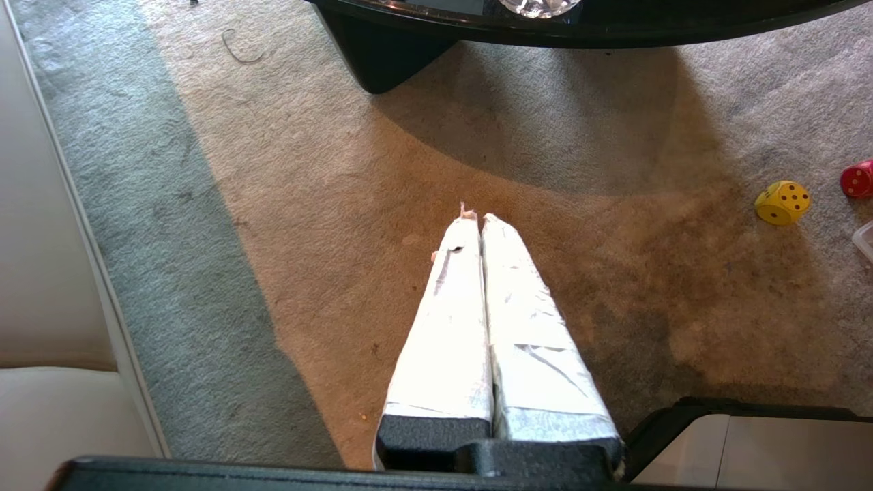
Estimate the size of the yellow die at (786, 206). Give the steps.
Physical size: about 6.0 cm
Endpoints: (768, 188), (798, 218)
Size in pixels = sqrt((798 - 768)^2 + (218 - 188)^2) = 42 px
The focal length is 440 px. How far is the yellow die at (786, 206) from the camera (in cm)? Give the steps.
Distance = focal length * physical size / size in pixels = 440 * 6.0 / 42 = 62.9 cm
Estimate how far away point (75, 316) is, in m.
0.457
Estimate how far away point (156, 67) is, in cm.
78.7
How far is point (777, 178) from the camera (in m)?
0.710
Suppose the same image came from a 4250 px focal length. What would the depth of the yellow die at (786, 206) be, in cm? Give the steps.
Distance = focal length * physical size / size in pixels = 4250 * 6.0 / 42 = 607.1 cm
